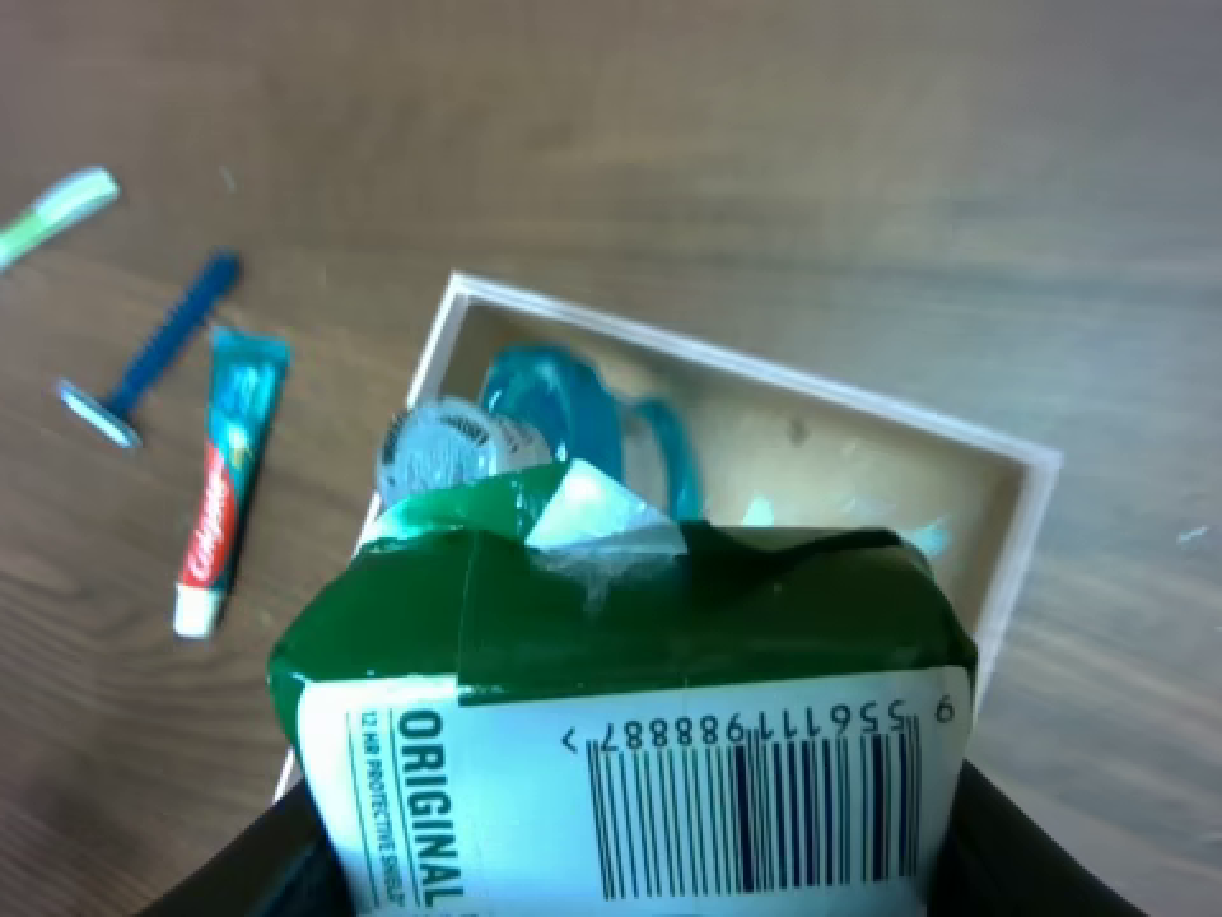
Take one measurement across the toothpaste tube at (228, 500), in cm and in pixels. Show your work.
Real size: about 14.3 cm
Edge pixels: (209, 633), (252, 338)
Apparent size = sqrt((252 - 209)^2 + (633 - 338)^2) = 298 px
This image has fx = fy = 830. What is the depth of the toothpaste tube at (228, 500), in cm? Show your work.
Depth = focal length * real size / apparent size = 830 * 14.3 / 298 = 39.8 cm
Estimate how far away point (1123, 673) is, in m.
0.29
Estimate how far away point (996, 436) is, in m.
0.31
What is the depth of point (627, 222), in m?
0.36
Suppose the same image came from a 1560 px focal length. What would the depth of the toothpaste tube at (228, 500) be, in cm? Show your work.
Depth = focal length * real size / apparent size = 1560 * 14.3 / 298 = 74.9 cm
